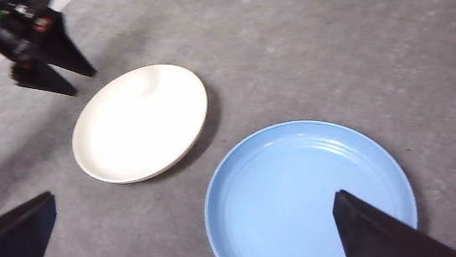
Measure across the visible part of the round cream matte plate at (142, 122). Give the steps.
True span ≈ 19.9 cm
Edge pixels: (74, 157), (206, 91)
Apparent span = √((206 - 74)² + (157 - 91)²) = 148 px
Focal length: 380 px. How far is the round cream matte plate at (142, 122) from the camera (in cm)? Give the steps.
Distance = focal length · true span / apparent span = 380 · 19.9 / 148 = 51.1 cm
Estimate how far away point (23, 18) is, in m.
0.440
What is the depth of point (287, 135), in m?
0.436
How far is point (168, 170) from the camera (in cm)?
48.1
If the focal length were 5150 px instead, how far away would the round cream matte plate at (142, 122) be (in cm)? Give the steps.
Distance = focal length · true span / apparent span = 5150 · 19.9 / 148 = 692.5 cm
